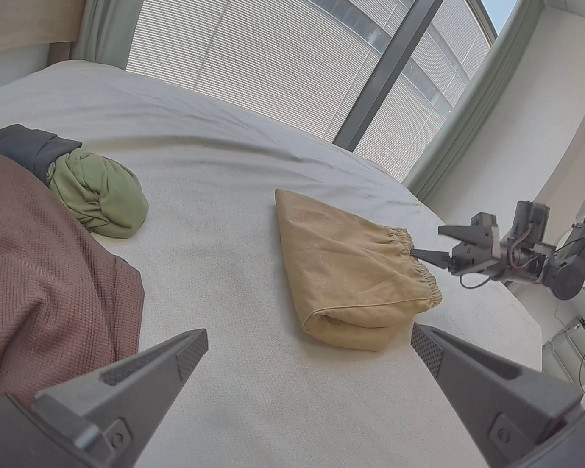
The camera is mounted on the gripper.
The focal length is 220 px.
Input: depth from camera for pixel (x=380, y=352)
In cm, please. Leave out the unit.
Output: 23.8
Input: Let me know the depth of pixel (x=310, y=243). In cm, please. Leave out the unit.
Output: 26.4
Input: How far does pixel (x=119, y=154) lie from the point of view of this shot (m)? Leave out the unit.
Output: 0.281
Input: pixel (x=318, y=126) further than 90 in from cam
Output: nope
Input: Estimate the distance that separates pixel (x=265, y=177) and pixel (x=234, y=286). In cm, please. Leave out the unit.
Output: 28.1
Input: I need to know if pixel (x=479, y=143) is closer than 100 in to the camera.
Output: yep
